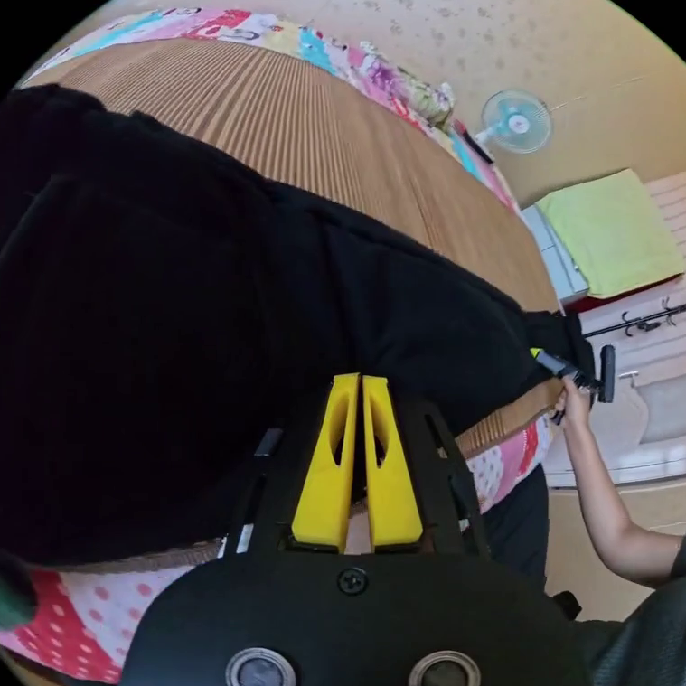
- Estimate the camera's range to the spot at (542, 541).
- About 337 millimetres.
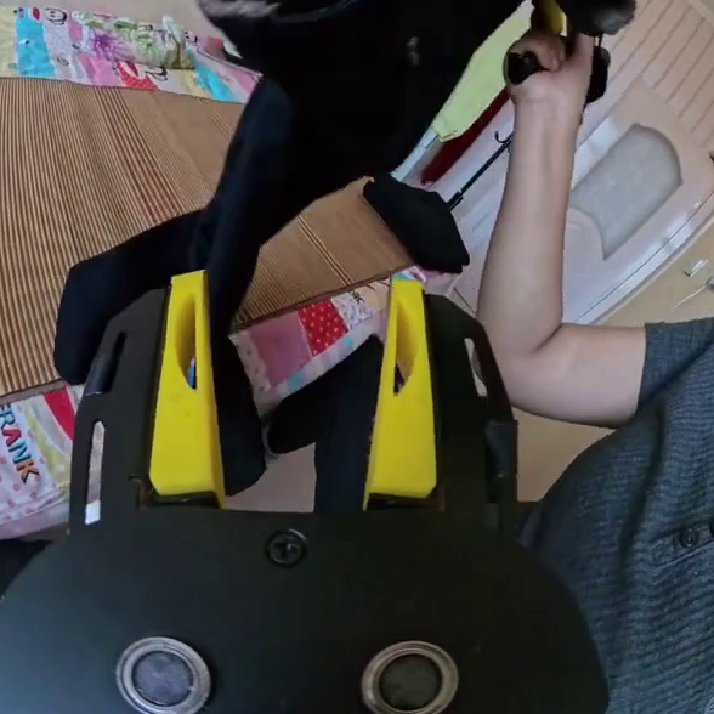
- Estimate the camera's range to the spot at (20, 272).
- About 335 millimetres.
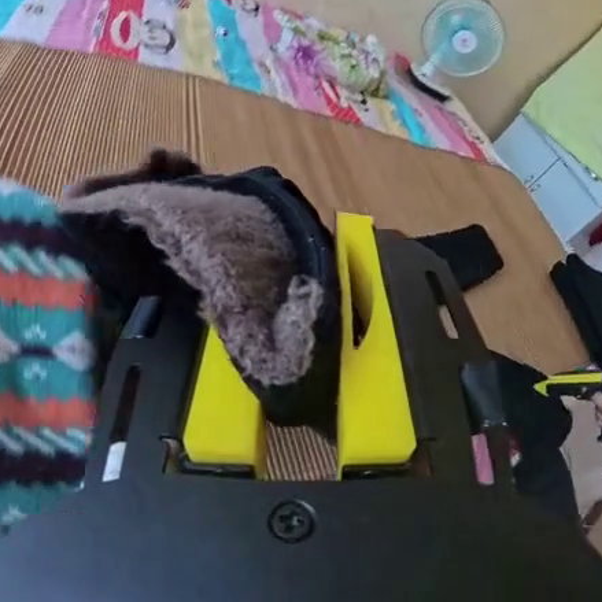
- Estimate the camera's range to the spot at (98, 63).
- About 707 millimetres.
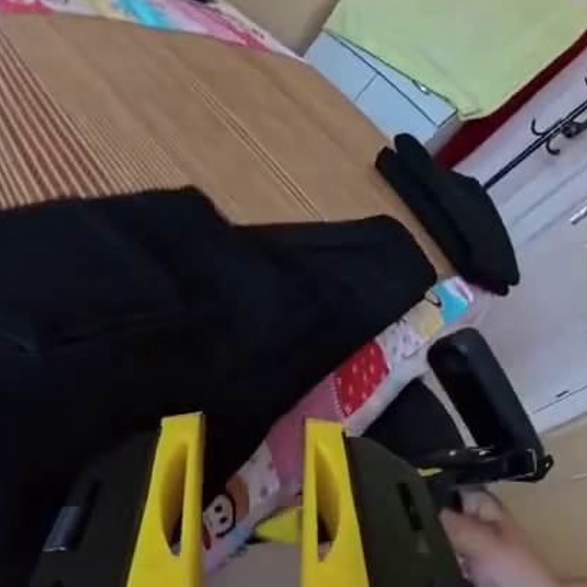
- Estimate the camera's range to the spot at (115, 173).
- About 438 millimetres.
